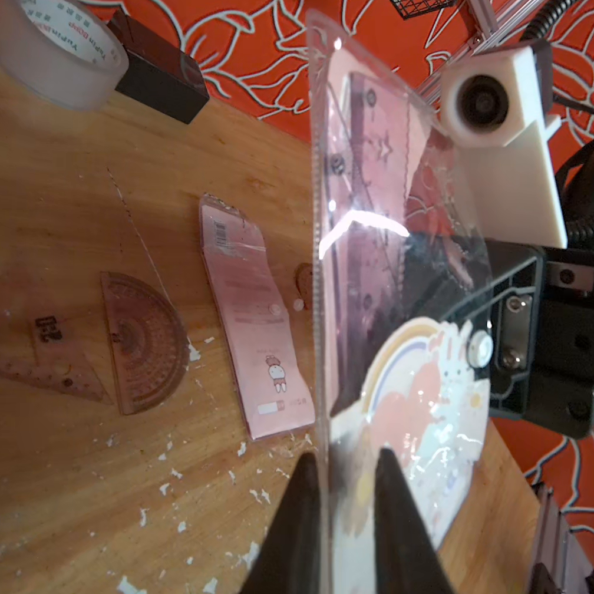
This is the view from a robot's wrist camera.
The tape roll — how much sideways and how much up or down to line up?
(a) 9.2 inches to the right; 3.1 inches up
(b) 9.2 inches to the left; 3.1 inches up
(c) 9.2 inches to the left; 3.1 inches down
(d) 9.2 inches to the right; 3.1 inches down
b
How big is the sideways gap from the hand to the pink ruler set pouch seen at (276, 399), and which way?
(a) 2.3 inches to the left
(b) 2.3 inches to the right
a
how far do I still have to push forward to be even with the tape roll
(a) 66.0 inches
(b) 11.4 inches
(c) 36.7 inches
(d) 20.5 inches
b
